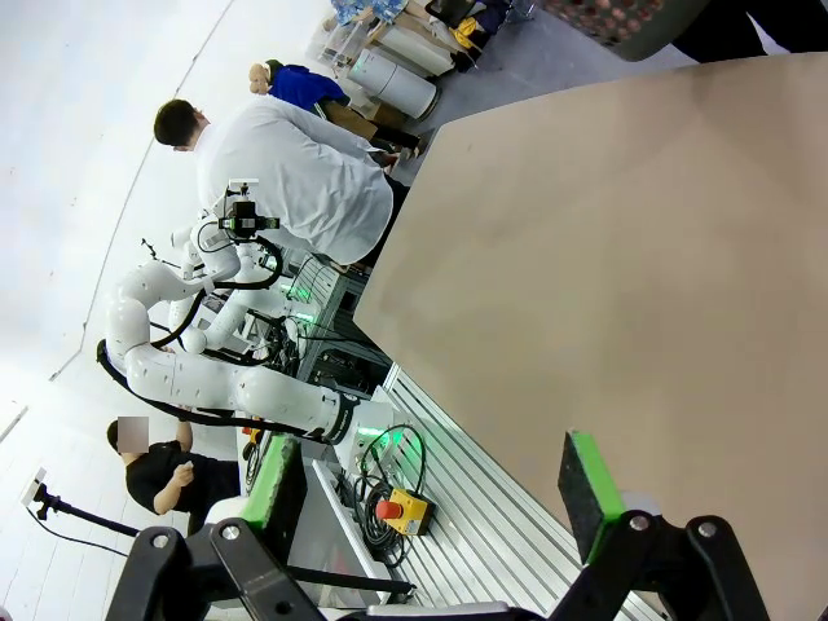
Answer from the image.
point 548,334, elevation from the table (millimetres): 0
